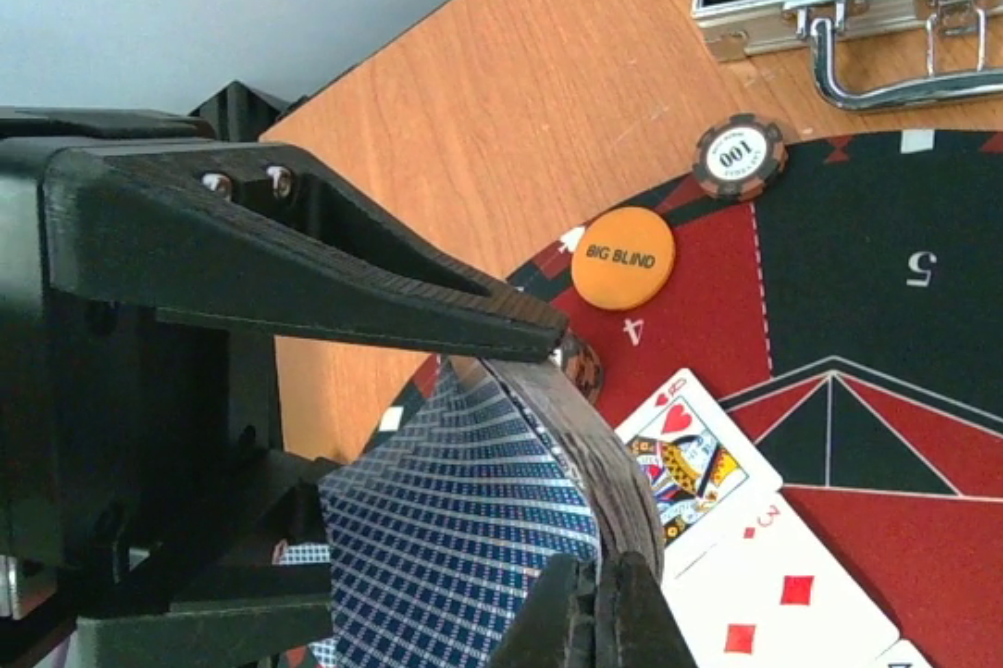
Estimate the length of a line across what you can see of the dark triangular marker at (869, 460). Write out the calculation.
Real size ≈ 2.4 cm
Opposite edges: (845, 486), (894, 435)
Apparent size = √((894 − 845)² + (486 − 435)²) = 71 px
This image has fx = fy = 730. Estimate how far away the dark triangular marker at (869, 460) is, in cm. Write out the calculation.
Distance = focal length × real size / apparent size = 730 × 2.4 / 71 = 24.7 cm
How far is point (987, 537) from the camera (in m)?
0.23
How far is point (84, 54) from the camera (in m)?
0.48
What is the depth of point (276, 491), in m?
0.17
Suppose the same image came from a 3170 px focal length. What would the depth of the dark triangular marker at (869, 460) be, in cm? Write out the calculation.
Distance = focal length × real size / apparent size = 3170 × 2.4 / 71 = 107.2 cm
